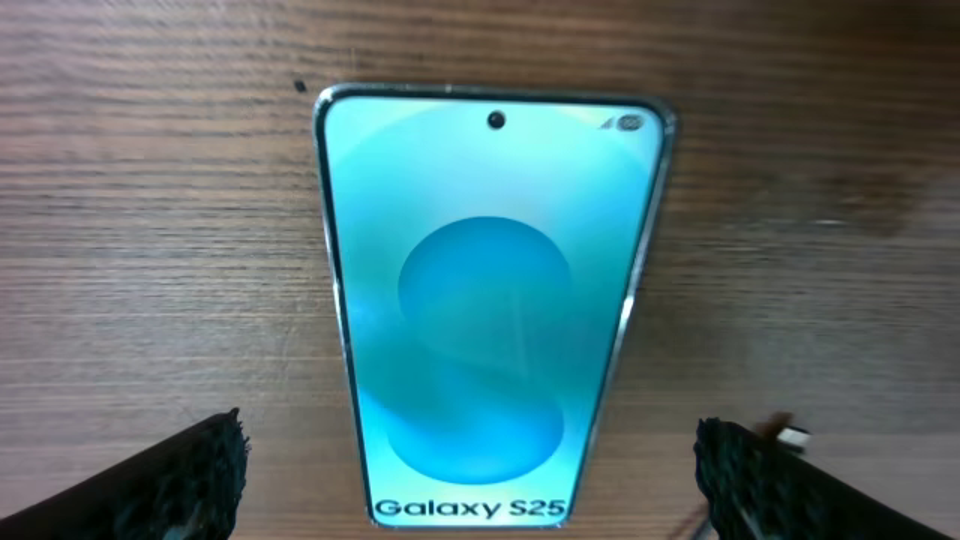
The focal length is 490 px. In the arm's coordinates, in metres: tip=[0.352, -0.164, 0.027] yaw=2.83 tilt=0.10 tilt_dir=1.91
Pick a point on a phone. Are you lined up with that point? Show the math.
Phone: at (491, 186)
Going straight down, the gripper lands at: (470, 340)
Offset right in the picture ≈ 0.005 m
Offset up in the picture ≈ 0.041 m
Picture right, in the arm's axes = (cos(yaw), sin(yaw)) = (cos(2.83), sin(2.83)) = (-0.952, 0.307)
Picture up, in the arm's axes = (-sin(yaw), cos(yaw)) = (-0.307, -0.952)
Move = offset right × picture right + offset up × picture up = 0.005 × (-0.952, 0.307) + 0.041 × (-0.307, -0.952) = (-0.017, -0.037) m
New position = tip + move = (0.352, -0.164) + (-0.017, -0.037) = (0.335, -0.201) m
Distance to move = √((-0.017)² + (-0.037)²) = 0.041 m
Lined up (within 0.02 m)? 0.041 ≥ 0.02, so no
